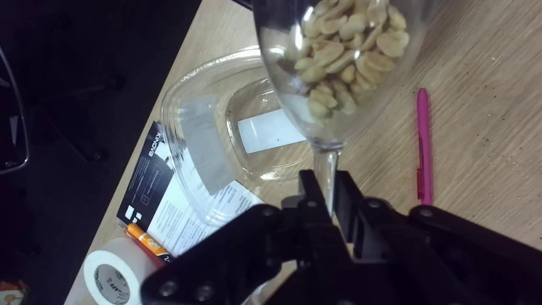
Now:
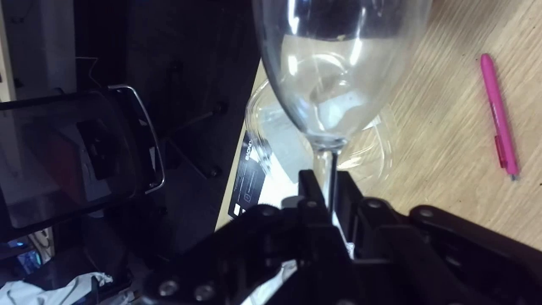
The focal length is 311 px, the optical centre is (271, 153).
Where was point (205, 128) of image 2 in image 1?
[92, 104]
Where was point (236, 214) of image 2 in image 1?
[128, 218]
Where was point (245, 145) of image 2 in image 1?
[151, 138]
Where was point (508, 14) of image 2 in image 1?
[448, 55]
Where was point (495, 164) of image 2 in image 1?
[413, 194]
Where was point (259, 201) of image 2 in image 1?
[159, 206]
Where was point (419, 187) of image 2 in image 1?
hidden
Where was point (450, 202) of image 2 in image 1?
hidden
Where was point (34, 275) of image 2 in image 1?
out of view
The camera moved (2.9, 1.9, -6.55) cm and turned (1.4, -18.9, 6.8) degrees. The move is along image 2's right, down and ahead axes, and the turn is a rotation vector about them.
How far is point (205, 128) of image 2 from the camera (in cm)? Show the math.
In image 1: (92, 104)
Lens distortion: small
With the camera's turn undone = (92, 104) rotated by (-1.4, 18.9, -6.8) degrees = (207, 130)
Shift in x = 207 − 205 = 2 px, too small to triangulate
Depth ≈ 218.2 cm
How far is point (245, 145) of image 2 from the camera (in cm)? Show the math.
In image 1: (151, 138)
Lens distortion: small
With the camera's turn undone = (151, 138) rotated by (-1.4, 18.9, -6.8) degrees = (258, 154)
Shift in x = 258 − 245 = 13 px
Pixels from centre = 258 − 271 = -13 px
Depth = (focal length × move right − pixels from centre × move ahead) / shift = (311 × 2.9 − (-13) × (-6.55)) / 13 = (901.9 − 85.15) / 13 = 816.75 / 13 = 62.8 cm
